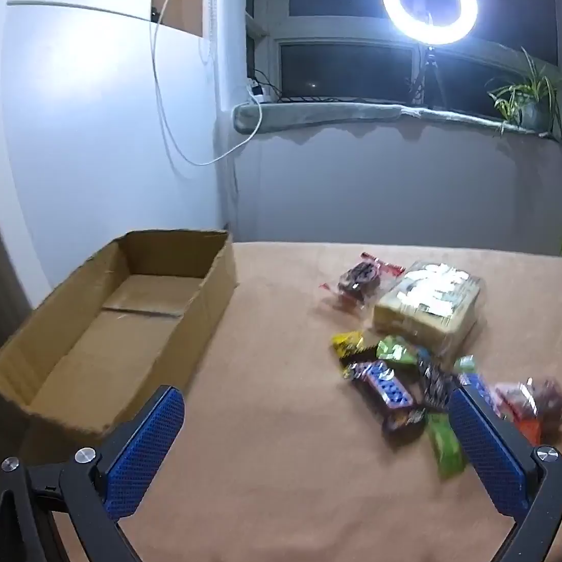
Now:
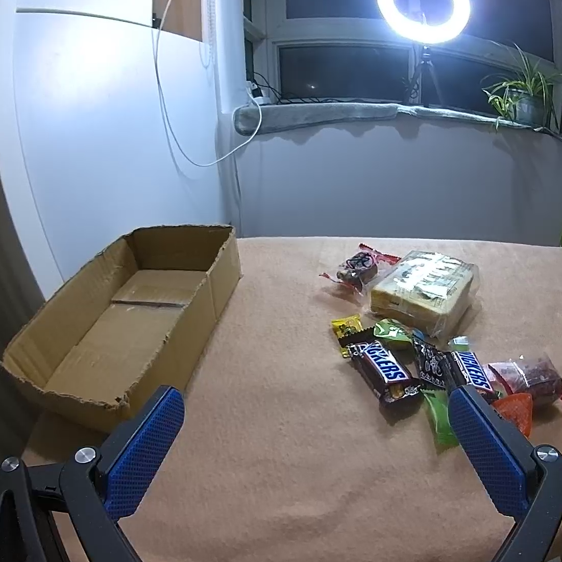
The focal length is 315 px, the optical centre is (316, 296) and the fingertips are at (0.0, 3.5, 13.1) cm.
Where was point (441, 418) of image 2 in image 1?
[445, 444]
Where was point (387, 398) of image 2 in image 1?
[390, 424]
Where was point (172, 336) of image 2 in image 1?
[164, 349]
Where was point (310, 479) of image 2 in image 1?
[308, 506]
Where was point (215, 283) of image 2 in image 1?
[210, 293]
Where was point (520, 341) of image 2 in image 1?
[525, 359]
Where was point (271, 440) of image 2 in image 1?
[267, 465]
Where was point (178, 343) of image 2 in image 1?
[171, 356]
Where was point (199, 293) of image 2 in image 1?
[193, 304]
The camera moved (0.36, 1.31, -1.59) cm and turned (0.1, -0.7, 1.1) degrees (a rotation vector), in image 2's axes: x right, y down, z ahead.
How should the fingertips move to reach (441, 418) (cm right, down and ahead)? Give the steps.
Same point in image 1: (445, 444)
Lens distortion: too large to triangulate
Depth by eye ≈ 19.6 cm
Right of the camera ≈ 8.7 cm
Down from the camera ≈ 8.5 cm
From the fingertips = (right, down, depth) - fingertips = (8.7, 8.5, 19.6) - (0.0, 3.5, 13.1) = (8.7, 5.0, 6.5) cm
Between the fingers? no
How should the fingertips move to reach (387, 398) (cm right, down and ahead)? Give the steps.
Same point in image 1: (390, 424)
Lens distortion: too large to triangulate
Depth by eye ≈ 21.9 cm
Right of the camera ≈ 5.2 cm
Down from the camera ≈ 7.5 cm
From the fingertips = (right, down, depth) - fingertips = (5.2, 7.5, 21.9) - (0.0, 3.5, 13.1) = (5.2, 4.0, 8.8) cm
Between the fingers? no
